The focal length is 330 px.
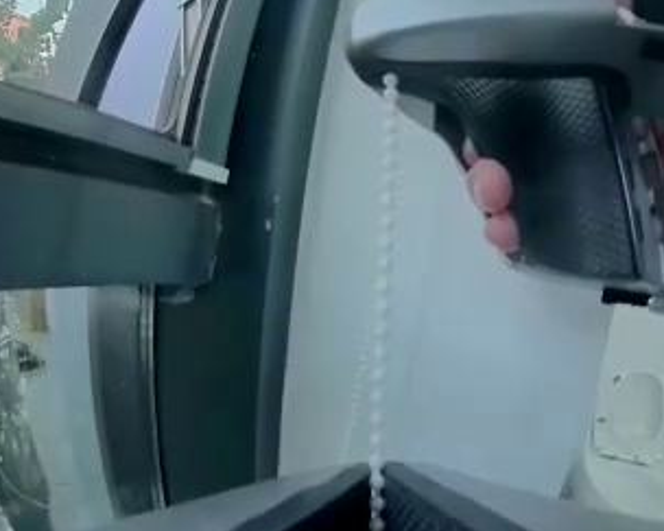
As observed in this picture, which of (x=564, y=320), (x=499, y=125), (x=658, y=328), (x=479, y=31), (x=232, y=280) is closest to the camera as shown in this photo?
(x=479, y=31)

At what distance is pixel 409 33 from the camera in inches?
4.15

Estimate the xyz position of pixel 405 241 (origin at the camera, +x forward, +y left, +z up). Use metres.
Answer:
(0.228, -0.051, 0.017)

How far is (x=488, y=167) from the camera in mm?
121

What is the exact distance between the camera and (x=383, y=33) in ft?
0.35

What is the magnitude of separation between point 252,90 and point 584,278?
259 mm

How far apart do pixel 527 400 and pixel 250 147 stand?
0.888 ft

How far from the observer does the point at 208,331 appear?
0.26 metres

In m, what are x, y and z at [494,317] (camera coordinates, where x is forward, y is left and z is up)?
(0.198, -0.107, -0.033)

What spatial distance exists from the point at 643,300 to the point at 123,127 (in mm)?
277

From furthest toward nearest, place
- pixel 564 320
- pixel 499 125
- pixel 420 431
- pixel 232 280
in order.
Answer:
1. pixel 232 280
2. pixel 420 431
3. pixel 564 320
4. pixel 499 125

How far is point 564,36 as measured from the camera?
86 millimetres

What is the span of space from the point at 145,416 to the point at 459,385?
0.31m

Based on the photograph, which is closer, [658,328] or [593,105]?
[593,105]

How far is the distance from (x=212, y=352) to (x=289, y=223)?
4.82 inches

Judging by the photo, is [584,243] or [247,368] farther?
[247,368]

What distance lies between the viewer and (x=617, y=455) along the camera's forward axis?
96.3cm

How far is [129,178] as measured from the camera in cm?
18.8

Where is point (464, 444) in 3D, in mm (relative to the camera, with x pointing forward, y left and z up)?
(202, -93, -128)

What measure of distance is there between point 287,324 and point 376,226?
0.11 meters

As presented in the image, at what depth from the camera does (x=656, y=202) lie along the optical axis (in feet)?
0.32

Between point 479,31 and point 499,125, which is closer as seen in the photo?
point 479,31

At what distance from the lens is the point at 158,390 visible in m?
0.30
